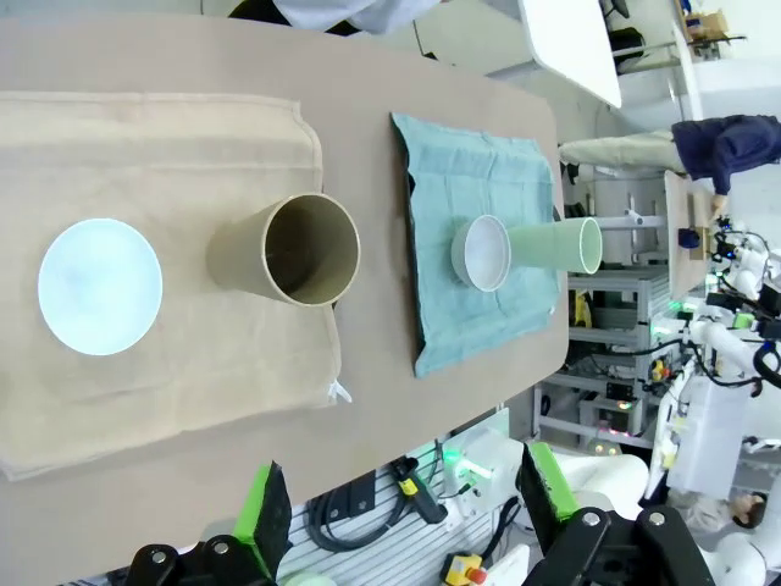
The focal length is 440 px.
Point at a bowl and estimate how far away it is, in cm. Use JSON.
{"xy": [481, 243], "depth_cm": 68.2}
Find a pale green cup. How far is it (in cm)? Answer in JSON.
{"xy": [568, 244], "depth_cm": 63.0}
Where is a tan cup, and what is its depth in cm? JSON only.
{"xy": [294, 253], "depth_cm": 41.9}
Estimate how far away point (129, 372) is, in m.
0.375
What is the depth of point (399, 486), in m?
0.837
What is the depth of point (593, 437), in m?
2.585
